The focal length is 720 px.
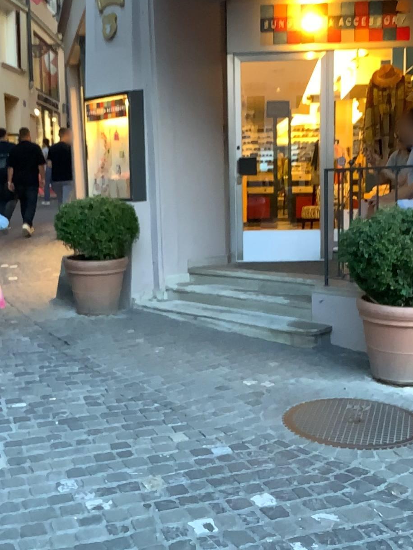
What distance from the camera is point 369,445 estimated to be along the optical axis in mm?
3367

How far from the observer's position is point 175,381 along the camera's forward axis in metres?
4.31

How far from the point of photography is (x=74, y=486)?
9.53 ft

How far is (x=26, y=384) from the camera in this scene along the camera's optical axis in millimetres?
4195

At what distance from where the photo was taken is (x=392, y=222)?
162 inches

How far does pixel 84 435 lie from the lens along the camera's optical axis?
3.45 meters

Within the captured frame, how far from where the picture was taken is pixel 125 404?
3.89 m

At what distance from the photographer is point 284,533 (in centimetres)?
255

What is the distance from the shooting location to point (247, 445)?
334 centimetres

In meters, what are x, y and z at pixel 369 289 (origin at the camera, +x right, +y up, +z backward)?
(0.97, -0.09, -4.30)
